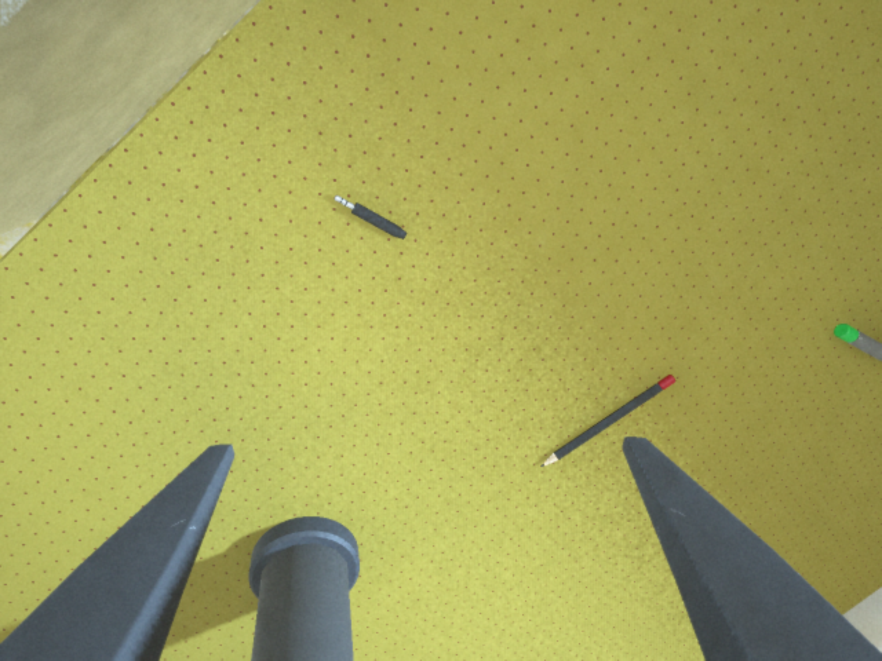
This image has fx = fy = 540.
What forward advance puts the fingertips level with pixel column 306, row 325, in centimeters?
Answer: About 23.7 cm along the axis.
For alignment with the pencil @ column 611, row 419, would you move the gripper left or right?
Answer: For the pencil @ column 611, row 419, it's right.
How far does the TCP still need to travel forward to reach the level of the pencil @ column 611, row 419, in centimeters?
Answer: 26.0 cm ahead.
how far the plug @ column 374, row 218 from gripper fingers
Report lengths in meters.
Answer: Something like 0.253 m.
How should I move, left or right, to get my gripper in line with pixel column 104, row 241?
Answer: I'm going with left.
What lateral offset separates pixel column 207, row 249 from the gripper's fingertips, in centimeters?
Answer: That's 14.3 cm to the left.
